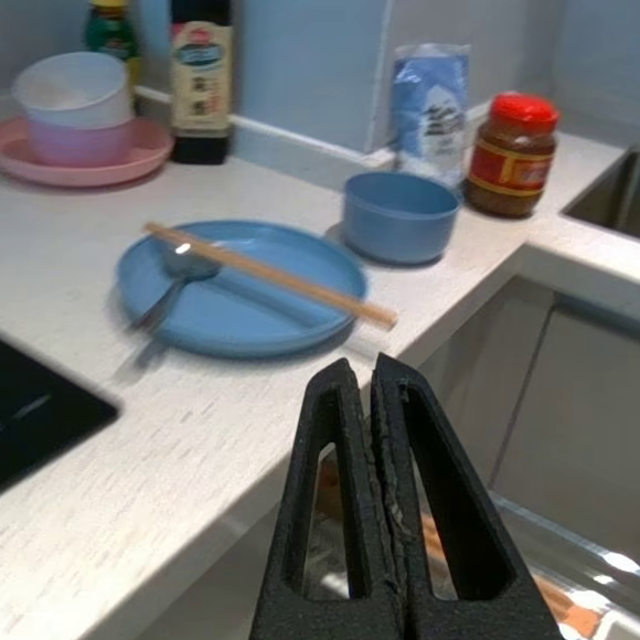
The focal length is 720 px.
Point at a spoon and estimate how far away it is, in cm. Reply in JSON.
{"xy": [182, 274], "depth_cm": 60.0}
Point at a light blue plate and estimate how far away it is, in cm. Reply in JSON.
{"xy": [254, 316], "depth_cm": 57.3}
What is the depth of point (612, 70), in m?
1.163
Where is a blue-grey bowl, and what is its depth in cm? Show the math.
Position in the image: (398, 216)
Opposite edges: (342, 205), (451, 233)
Size in the image = √((451 − 342)² + (233 − 205)²) = 113 px
Real size ≈ 10.4 cm
Depth = focal length × real size / size in the image = 720 × 10.4 / 113 = 66.3 cm
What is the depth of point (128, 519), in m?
0.397
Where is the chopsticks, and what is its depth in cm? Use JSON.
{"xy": [270, 275], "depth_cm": 56.9}
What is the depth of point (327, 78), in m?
0.762
